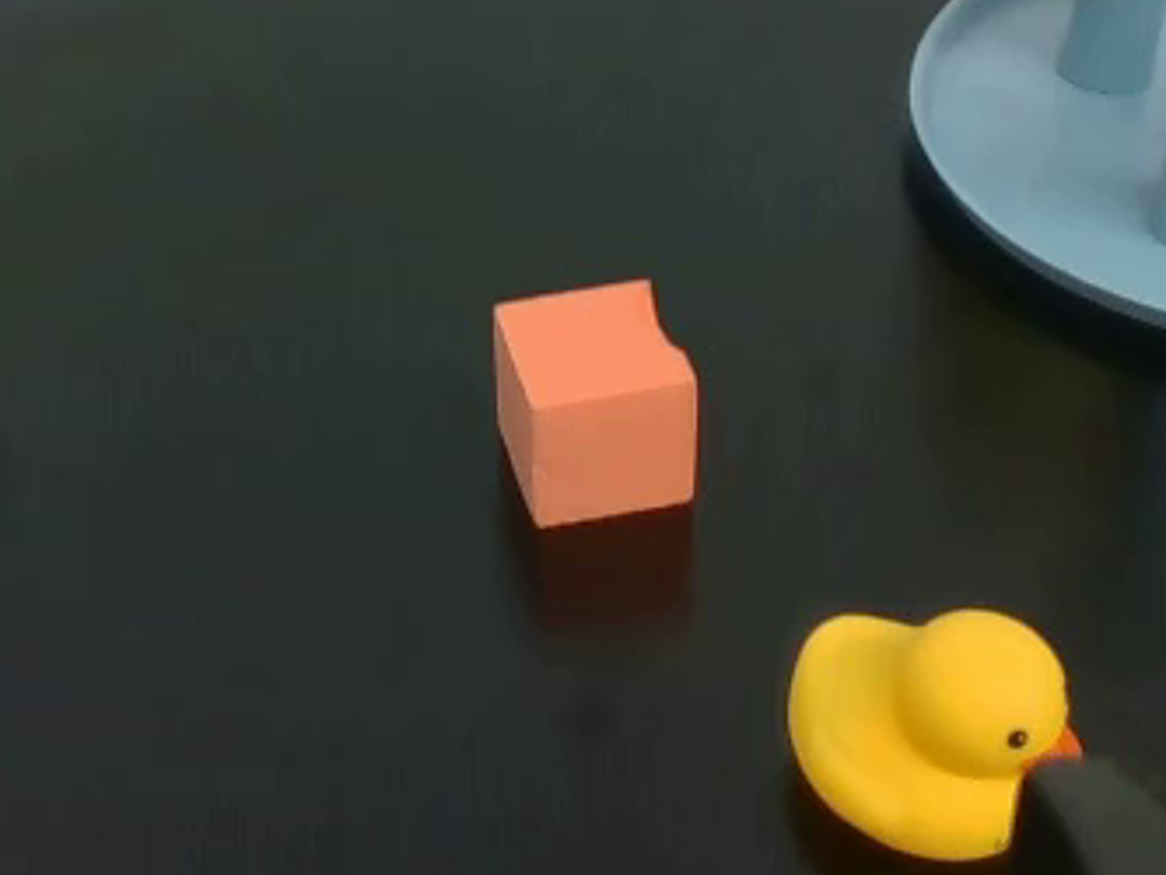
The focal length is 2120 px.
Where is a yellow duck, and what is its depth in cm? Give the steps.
Pixel: (929, 729)
Edges: (794, 745), (1070, 728)
Apparent size = sqrt((1070 - 794)^2 + (745 - 728)^2) = 277 px
Actual size: about 5.0 cm
Distance = focal length * actual size / apparent size = 2120 * 5.0 / 277 = 38.3 cm
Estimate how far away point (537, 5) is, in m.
0.627
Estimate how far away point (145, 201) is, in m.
0.564
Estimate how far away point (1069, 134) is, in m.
0.554
